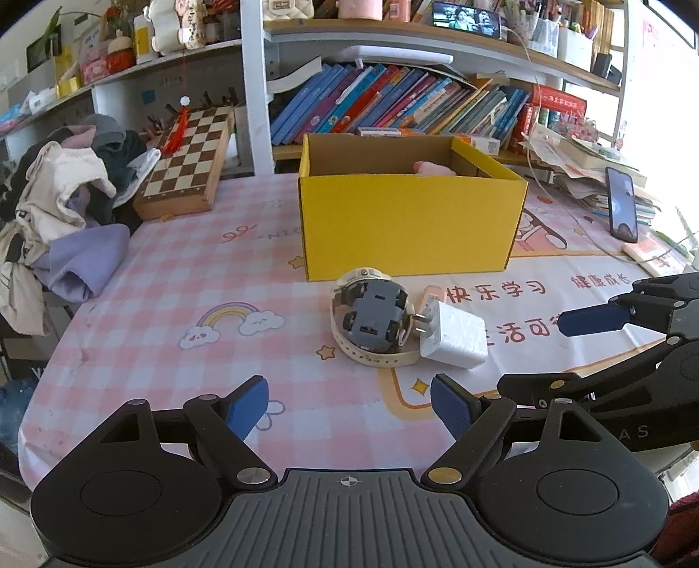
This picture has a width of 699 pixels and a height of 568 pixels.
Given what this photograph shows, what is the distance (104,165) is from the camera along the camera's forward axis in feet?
1.281

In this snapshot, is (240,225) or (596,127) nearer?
(240,225)

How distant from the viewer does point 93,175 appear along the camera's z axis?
34.1cm

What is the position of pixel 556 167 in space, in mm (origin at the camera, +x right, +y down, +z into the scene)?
(406, -264, 511)

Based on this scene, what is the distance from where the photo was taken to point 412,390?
23.8 cm

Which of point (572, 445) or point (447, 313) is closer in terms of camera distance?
point (572, 445)

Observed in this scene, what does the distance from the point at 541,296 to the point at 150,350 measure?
0.406 m

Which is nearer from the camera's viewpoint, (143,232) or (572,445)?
(572,445)

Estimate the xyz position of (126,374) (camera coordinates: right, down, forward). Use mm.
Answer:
(-201, 65, 239)

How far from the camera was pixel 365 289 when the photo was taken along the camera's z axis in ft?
0.846

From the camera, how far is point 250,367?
0.828 ft

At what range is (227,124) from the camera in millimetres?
533

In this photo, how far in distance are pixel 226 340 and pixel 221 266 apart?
124 millimetres

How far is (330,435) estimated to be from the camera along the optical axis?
210 millimetres

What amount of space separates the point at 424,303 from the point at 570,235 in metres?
0.351

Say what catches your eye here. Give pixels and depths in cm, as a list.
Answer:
- white plug charger (455, 337): 22.8 cm
- phone (623, 210): 44.7 cm
- grey toy car (374, 313): 24.5 cm
- chessboard (188, 162): 47.2 cm
- cream watch strap (371, 361): 24.7 cm
- yellow cardboard box (411, 227): 30.4 cm

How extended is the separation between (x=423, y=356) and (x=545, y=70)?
2.760 ft

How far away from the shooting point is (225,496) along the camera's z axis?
0.054 meters
